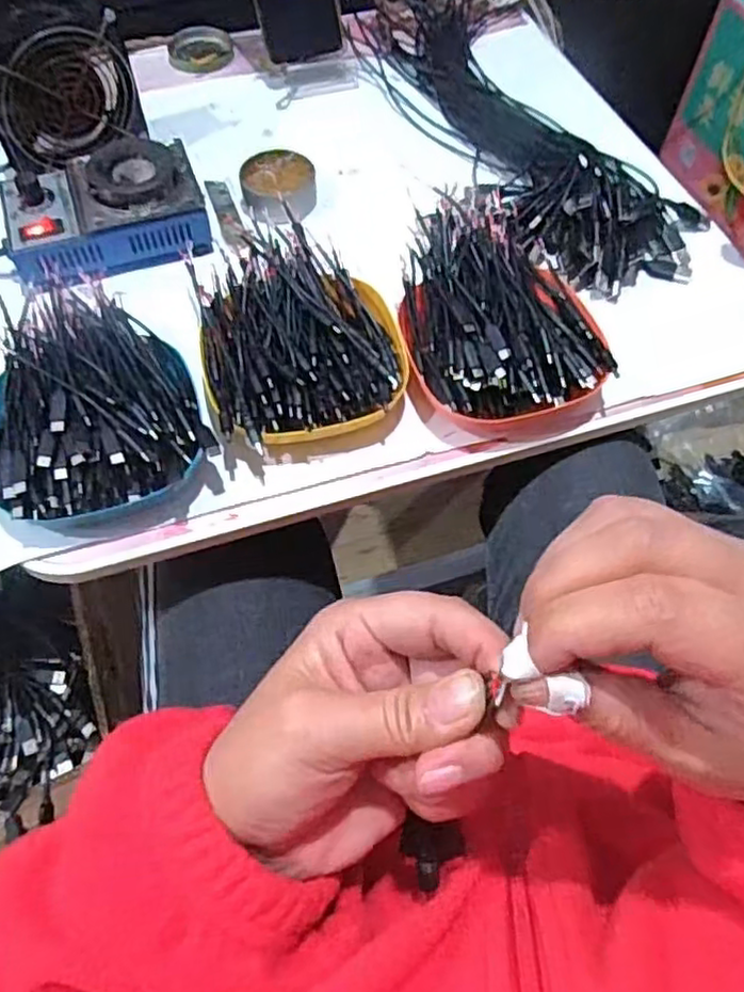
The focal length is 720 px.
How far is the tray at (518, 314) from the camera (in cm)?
51.8
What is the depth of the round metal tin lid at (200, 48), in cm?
75.3
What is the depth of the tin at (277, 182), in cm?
62.2
